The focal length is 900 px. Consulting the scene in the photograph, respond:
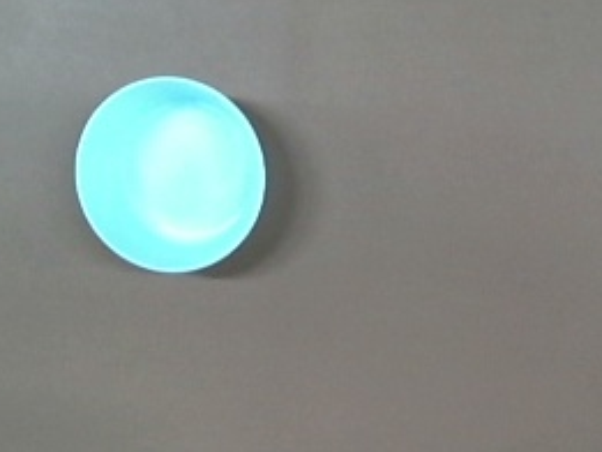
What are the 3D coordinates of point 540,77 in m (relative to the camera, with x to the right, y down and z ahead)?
(0.151, -0.093, 0.555)

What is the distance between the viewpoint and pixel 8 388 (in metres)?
0.635

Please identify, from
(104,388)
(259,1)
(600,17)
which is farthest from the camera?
(104,388)

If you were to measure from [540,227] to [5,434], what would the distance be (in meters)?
0.397

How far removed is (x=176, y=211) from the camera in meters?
0.599

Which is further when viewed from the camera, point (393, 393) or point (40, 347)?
point (40, 347)

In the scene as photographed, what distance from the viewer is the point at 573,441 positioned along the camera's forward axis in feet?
1.873

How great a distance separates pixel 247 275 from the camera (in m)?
0.599

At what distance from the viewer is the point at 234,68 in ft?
1.928

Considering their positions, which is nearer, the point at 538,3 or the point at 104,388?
the point at 538,3

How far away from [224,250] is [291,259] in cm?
5.2

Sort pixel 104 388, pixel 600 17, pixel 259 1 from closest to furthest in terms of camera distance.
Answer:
pixel 600 17, pixel 259 1, pixel 104 388

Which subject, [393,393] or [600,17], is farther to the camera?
[393,393]

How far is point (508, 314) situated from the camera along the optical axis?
0.571 metres

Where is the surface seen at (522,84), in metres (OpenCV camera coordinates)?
(0.139, -0.089, 0.558)

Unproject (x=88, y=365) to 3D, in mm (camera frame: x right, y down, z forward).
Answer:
(-145, 97, 623)

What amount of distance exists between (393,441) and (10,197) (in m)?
0.307

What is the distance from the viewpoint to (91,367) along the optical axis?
623mm

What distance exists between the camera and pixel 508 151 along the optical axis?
22.15 inches

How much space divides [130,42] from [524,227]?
0.282 m

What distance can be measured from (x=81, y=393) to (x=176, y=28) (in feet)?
0.838

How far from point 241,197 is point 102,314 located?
12.9cm

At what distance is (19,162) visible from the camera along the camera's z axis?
618 millimetres
